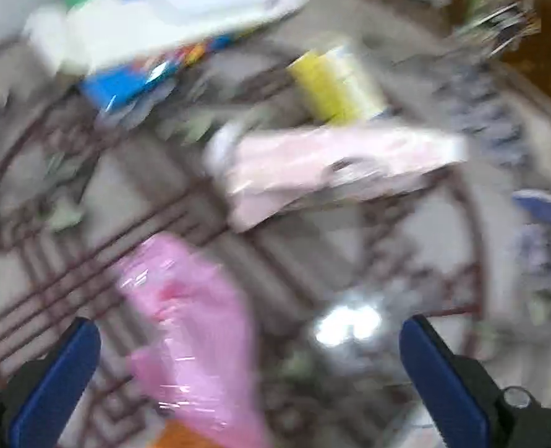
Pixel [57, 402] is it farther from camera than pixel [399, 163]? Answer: No.
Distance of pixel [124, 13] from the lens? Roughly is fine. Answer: 38cm.
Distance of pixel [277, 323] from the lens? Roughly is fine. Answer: 24cm.
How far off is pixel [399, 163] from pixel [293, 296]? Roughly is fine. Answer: 12cm.
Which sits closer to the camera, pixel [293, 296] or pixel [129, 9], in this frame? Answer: Pixel [293, 296].
